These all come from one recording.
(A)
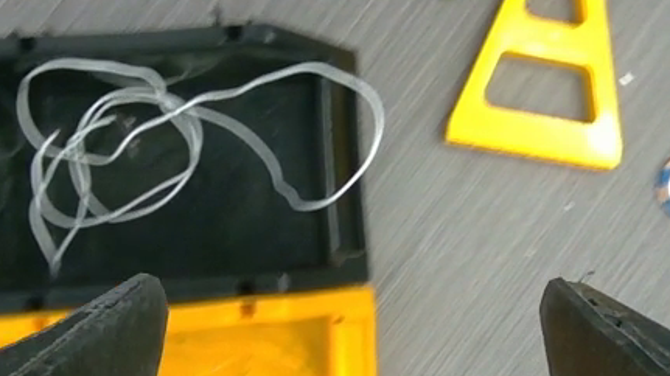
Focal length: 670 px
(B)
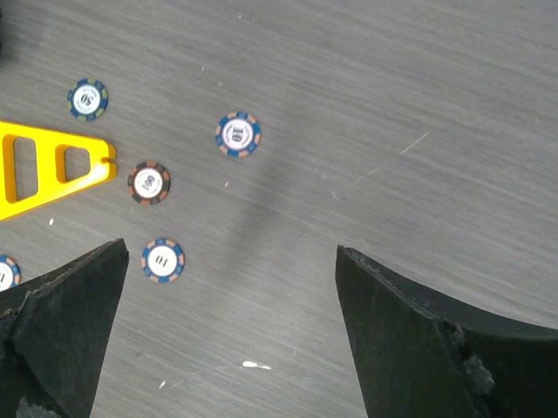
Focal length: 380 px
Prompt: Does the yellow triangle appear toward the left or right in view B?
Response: left

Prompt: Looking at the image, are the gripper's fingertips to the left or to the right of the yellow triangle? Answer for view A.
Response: left

